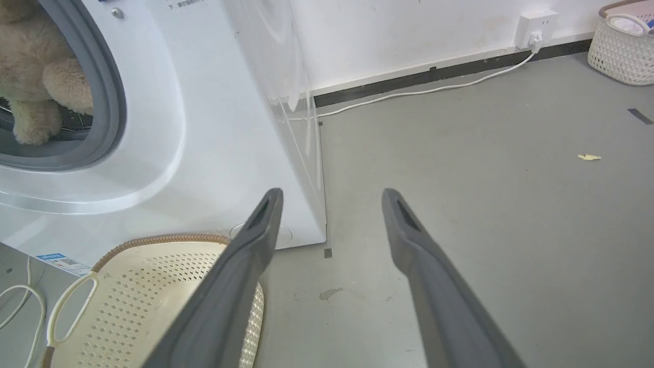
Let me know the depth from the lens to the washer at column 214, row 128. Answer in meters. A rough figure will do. The z-distance from the camera to the washer at column 214, row 128 is 0.28 meters.
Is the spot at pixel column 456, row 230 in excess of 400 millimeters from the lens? Yep.
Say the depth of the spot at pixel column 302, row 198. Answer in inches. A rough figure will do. The distance from the camera to the spot at pixel column 302, row 198 is 15 inches.
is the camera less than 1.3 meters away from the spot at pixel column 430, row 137 Yep.
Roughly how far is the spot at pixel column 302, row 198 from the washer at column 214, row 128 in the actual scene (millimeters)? The distance from the spot at pixel column 302, row 198 to the washer at column 214, row 128 is 165 millimeters.
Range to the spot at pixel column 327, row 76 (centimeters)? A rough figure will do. The camera sees the spot at pixel column 327, row 76 at a depth of 80 centimeters.
